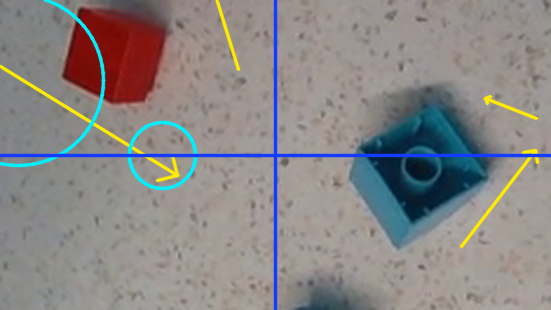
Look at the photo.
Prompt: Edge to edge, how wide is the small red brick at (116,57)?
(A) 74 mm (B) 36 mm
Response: (B)

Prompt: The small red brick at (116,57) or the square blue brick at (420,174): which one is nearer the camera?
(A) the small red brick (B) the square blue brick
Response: (B)

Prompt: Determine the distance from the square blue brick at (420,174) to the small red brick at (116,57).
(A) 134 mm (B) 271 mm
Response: (A)

